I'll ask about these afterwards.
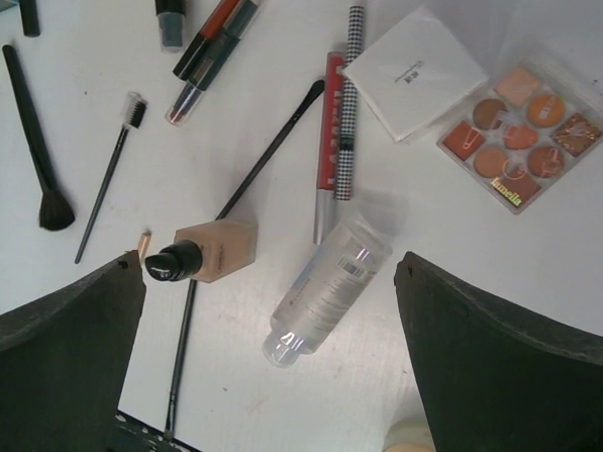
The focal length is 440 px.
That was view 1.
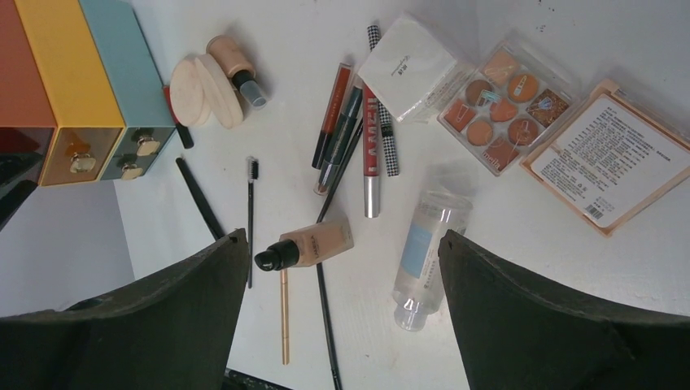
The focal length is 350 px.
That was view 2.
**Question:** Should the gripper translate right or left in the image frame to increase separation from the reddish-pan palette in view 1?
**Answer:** Left

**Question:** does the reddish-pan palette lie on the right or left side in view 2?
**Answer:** Right

